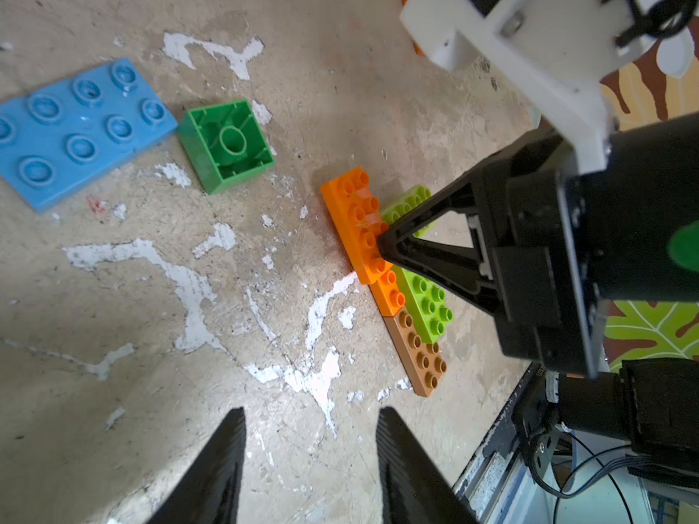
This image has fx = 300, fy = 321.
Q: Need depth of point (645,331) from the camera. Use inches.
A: 22.9
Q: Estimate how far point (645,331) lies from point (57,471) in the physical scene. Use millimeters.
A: 775
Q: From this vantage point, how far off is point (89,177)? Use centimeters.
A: 10.3
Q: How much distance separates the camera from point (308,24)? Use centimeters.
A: 20.7
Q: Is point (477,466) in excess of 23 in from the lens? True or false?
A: False
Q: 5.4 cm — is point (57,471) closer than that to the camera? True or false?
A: False
